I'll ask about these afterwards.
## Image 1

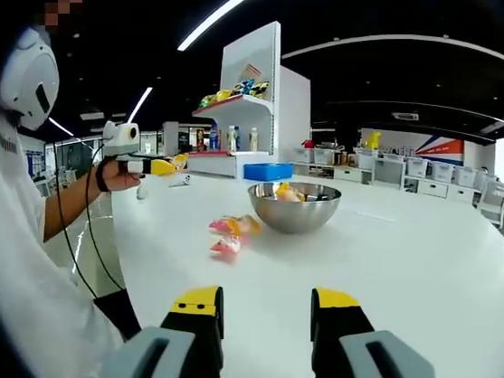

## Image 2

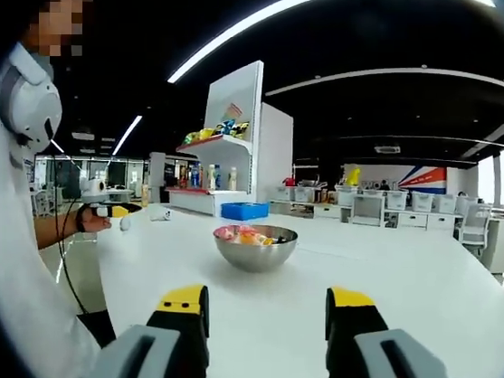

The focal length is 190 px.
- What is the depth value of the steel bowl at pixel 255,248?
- Depth: 0.35 m.
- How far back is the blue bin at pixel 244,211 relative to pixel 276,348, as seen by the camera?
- Estimated 0.95 m.
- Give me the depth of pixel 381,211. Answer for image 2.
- Looks like 1.90 m.
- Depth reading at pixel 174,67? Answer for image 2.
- Close to 2.43 m.
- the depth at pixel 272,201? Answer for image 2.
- 3.21 m.
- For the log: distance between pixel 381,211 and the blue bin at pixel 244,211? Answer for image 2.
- Around 1.77 m.
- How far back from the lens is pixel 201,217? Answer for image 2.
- Close to 1.17 m.
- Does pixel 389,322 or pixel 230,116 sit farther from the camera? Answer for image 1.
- It would be pixel 230,116.
